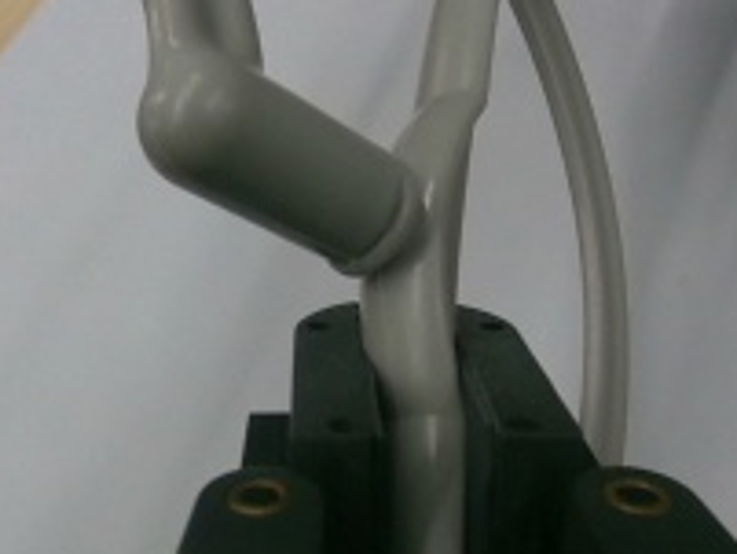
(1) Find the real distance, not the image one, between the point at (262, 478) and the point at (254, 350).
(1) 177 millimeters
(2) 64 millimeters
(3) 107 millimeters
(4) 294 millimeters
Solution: 1
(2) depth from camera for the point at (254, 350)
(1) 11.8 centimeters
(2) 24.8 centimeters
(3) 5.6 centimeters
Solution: 2
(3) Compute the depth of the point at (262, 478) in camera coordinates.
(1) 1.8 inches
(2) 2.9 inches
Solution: 2
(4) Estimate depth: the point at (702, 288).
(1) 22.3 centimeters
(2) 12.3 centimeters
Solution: 1
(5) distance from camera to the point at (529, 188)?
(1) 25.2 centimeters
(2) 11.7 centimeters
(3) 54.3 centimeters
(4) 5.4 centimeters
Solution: 1
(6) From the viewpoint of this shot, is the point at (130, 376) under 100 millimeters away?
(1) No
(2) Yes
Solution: 1
